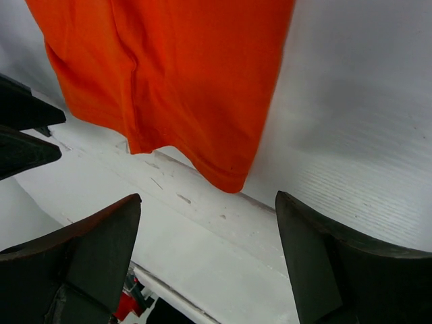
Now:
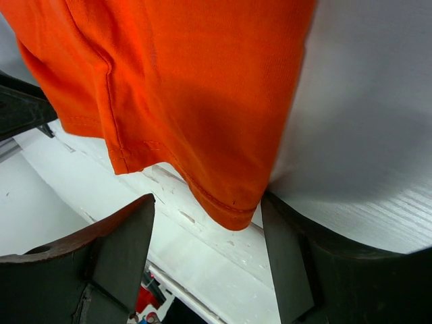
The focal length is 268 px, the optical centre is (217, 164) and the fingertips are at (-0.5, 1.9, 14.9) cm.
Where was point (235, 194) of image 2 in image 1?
[232, 161]
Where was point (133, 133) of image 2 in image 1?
[147, 120]
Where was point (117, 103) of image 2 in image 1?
[137, 95]
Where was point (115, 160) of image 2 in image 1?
[132, 141]
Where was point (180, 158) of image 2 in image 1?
[187, 138]
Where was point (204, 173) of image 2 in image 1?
[208, 146]
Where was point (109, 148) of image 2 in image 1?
[128, 131]
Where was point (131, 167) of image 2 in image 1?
[144, 148]
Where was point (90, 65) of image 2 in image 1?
[118, 63]
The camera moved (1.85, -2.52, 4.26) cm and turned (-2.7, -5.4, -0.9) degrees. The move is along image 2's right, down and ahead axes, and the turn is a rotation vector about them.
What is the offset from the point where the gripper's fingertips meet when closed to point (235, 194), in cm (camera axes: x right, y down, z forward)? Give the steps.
Match in image 1: (232, 161)
Lens distortion: small
Corrected for the turn = (232, 161) rotated by (2.7, 5.4, 0.9) degrees = (258, 149)
Parallax in y = 149 - 194 = -45 px
Pixels from centre = 149 - 164 = -15 px
Depth = (focal length * move down - pixels from centre * move ahead) / parallax = (268 * (-2.52) - (-15) * 4.26) / (-45) = (-675.36 - (-63.9)) / (-45) = -611.46 / (-45) = 13.6 cm
Right of the camera = (x - centre x) * depth / focal length = (235 - 217) * 13.6 / 268 = 0.9 cm
Down from the camera = (y - centre y) * depth / focal length = (194 - 164) * 13.6 / 268 = 1.5 cm
From the fingertips = (right, down, depth) - fingertips = (0.9, 1.5, 13.6) - (-0.5, 1.9, 14.9) = (1.4, -0.4, -1.3) cm
Between the fingers? maybe
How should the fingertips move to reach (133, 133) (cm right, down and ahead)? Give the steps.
Match in image 1: (147, 120)
Lens distortion: small
Corrected for the turn = (147, 120) rotated by (2.7, 5.4, 0.9) degrees = (174, 107)
Parallax in x = 174 - 133 = 41 px
Pixels from centre = 174 - 217 = -43 px
Depth = (focal length * move right - pixels from centre * move ahead) / parallax = (268 * 1.85 - (-43) * 4.26) / 41 = (495.8 - (-183.18)) / 41 = 678.98 / 41 = 16.6 cm
Right of the camera = (x - centre x) * depth / focal length = (133 - 217) * 16.6 / 268 = -5.2 cm
Down from the camera = (y - centre y) * depth / focal length = (133 - 164) * 16.6 / 268 = -1.9 cm
From the fingertips = (right, down, depth) - fingertips = (-5.2, -1.9, 16.6) - (-0.5, 1.9, 14.9) = (-4.7, -3.8, 1.7) cm
Between the fingers? no
